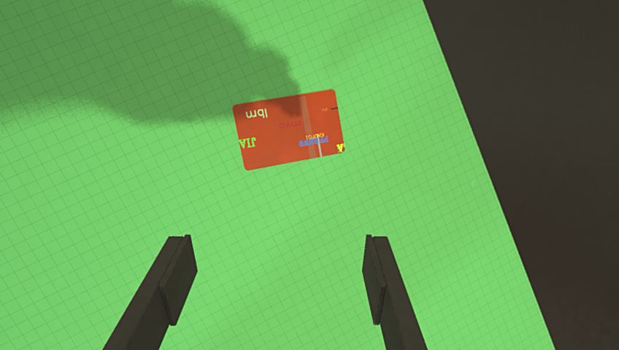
The side of the gripper that the point at column 133, row 36 is on is the left.
The side of the gripper that the point at column 115, row 28 is on is the left.
The side of the gripper that the point at column 70, row 146 is on is the left.
Along where the gripper points, the separation between its tips and the card near column 288, row 129 is 14.7cm.
To be level with the point at column 115, row 28, the gripper must still advance 16.0cm.
In the camera picture, the vertical way to aim at the point at column 133, row 36 is up.
